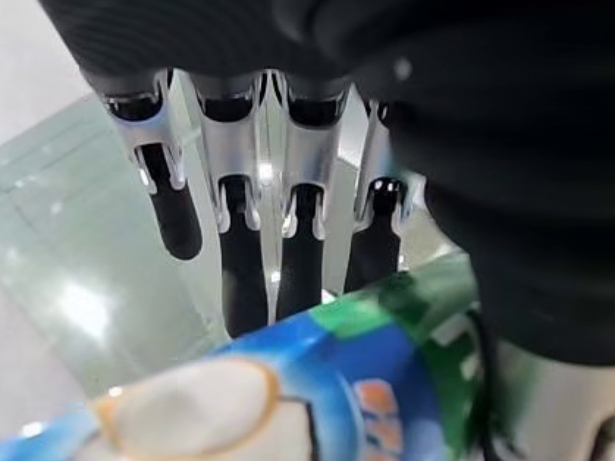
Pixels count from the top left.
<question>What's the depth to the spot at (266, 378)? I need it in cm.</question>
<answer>6.5 centimetres.</answer>
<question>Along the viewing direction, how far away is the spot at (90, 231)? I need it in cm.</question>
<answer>54.3 centimetres.</answer>
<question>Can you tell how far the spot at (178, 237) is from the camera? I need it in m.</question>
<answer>0.164 metres.</answer>
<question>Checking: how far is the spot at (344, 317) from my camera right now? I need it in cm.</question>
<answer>7.8 centimetres.</answer>
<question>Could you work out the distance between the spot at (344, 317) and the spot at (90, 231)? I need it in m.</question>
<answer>0.537 metres.</answer>
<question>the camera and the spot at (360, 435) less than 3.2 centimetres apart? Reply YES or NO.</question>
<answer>NO.</answer>
